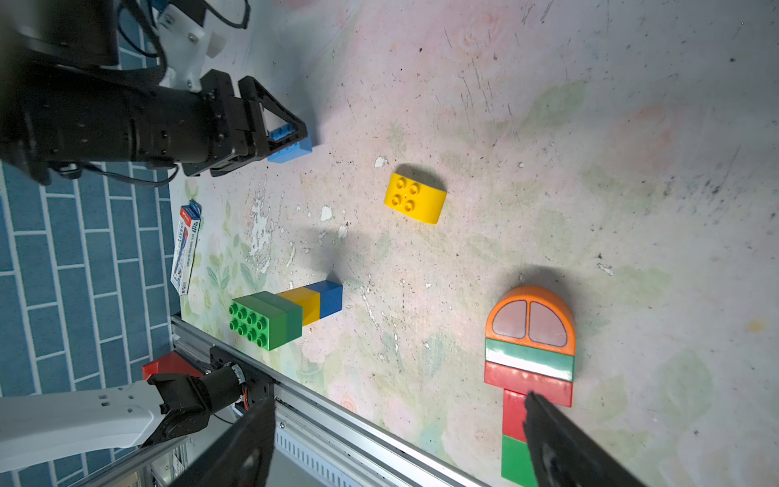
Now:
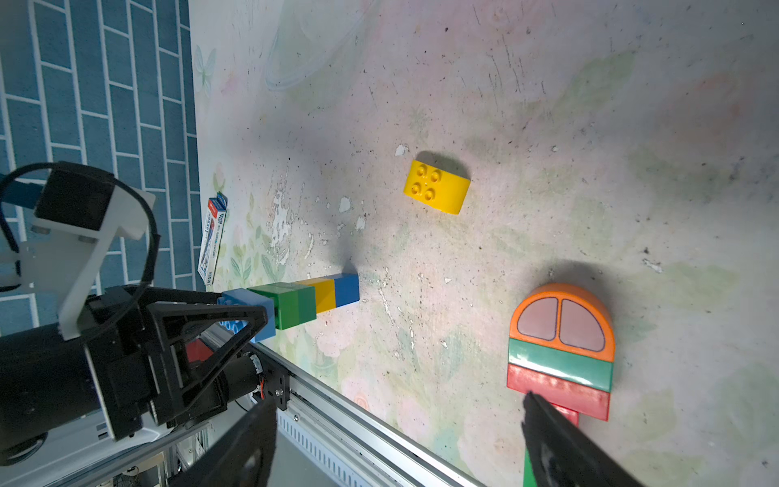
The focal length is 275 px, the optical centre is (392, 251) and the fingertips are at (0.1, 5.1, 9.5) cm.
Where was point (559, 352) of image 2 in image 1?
[529, 349]
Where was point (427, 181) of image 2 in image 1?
[406, 193]
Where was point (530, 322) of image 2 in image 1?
[503, 323]
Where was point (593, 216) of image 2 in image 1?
[555, 226]
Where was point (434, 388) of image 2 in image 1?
[418, 387]
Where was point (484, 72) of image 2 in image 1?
[457, 91]
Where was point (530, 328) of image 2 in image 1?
[504, 328]
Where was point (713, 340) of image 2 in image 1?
[655, 332]
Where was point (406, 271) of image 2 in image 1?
[388, 278]
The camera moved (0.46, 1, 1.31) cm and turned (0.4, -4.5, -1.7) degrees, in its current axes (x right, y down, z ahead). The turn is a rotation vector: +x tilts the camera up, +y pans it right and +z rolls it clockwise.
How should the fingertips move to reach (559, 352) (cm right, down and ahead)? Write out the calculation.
Same point in image 1: (529, 349)
Lens distortion: small
Corrected for the turn = (529, 349) rotated by (-0.4, 4.5, 1.7) degrees = (554, 360)
Disparity in y = 360 − 352 = 8 px, too small to triangulate
Estimated depth ≈ 18.6 cm
Right of the camera ≈ 11.3 cm
Down from the camera ≈ 6.4 cm
Offset = (right, down, depth) − fingertips = (11.3, 6.4, 18.6) − (0.1, 5.1, 9.5) = (11.2, 1.3, 9.1) cm
If I closed now, would that point be between the fingertips? no
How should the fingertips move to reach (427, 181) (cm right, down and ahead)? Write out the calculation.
Same point in image 1: (406, 193)
Lens distortion: small
Corrected for the turn = (406, 193) rotated by (-0.4, 4.5, 1.7) degrees = (429, 195)
Disparity in y = 195 − 181 = 14 px
Pixels from centre = 195 − 251 = -56 px
Depth = (focal length × move down − pixels from centre × move ahead) ÷ disparity = (275 × 1 − (-56) × 1.31) ÷ 14 = (275 − (-73.36)) ÷ 14 = 348.36 ÷ 14 = 24.9 cm
Right of the camera ≈ 3.2 cm
Down from the camera ≈ -5.9 cm
Offset = (right, down, depth) − fingertips = (3.2, -5.9, 24.9) − (0.1, 5.1, 9.5) = (3.1, -11.0, 15.4) cm
If I closed now, would that point be between the fingertips? no
